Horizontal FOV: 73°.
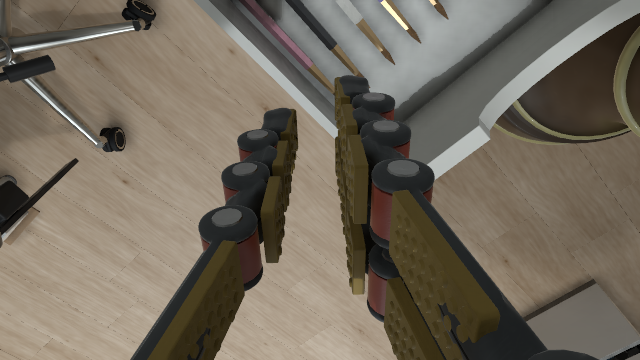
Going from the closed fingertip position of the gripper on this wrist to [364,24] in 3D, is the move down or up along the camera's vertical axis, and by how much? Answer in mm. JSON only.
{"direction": "up", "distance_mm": 117}

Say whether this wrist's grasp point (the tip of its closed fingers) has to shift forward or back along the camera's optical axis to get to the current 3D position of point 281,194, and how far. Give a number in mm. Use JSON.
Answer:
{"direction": "back", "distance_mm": 40}

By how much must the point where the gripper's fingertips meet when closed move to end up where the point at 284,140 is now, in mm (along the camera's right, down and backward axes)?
(-12, -2, 8)

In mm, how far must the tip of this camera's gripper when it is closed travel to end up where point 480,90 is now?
229

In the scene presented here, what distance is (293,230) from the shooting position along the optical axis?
130.9cm

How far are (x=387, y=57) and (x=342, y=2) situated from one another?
0.199 ft

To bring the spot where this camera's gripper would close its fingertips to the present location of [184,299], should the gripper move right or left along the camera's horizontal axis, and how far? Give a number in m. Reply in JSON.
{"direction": "left", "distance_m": 0.026}

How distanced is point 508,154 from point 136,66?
1.001 meters

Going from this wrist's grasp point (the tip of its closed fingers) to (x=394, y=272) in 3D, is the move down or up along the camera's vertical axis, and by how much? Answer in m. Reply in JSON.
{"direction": "down", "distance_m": 0.037}

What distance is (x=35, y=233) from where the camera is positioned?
4.295 feet

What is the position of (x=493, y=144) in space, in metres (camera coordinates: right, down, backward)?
(0.472, -0.097, -1.168)

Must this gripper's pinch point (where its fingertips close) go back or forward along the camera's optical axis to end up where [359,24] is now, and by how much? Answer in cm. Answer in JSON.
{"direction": "forward", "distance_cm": 19.1}

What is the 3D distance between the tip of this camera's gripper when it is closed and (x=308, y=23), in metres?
0.224

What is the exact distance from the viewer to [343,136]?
0.466 ft

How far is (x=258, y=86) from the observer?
1.084 m

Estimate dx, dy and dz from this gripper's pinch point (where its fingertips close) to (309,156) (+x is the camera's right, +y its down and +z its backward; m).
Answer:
(-0.027, -0.052, -1.015)

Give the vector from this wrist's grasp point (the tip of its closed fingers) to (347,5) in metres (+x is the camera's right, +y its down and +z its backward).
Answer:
(0.024, -0.130, -0.182)

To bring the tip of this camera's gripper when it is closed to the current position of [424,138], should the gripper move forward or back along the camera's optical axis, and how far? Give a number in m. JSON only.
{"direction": "forward", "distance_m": 0.193}

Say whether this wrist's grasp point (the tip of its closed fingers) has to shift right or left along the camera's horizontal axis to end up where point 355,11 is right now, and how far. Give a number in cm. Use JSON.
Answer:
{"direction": "right", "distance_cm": 3.1}
